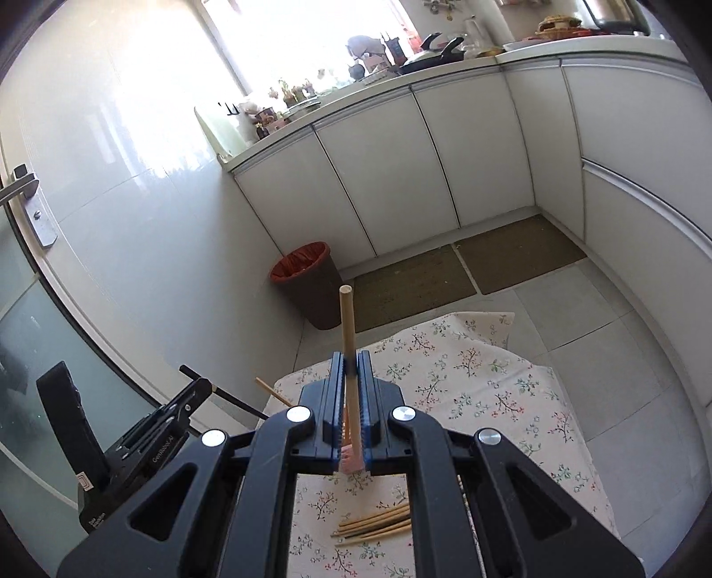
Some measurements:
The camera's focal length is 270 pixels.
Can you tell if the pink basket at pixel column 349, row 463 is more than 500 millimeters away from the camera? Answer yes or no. no
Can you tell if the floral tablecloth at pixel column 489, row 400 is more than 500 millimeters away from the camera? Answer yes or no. no
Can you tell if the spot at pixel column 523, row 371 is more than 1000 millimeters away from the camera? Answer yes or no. no
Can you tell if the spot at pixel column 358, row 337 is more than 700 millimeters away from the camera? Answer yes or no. yes
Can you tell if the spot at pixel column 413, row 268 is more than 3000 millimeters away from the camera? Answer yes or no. no
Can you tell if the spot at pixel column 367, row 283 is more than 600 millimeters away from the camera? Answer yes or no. yes
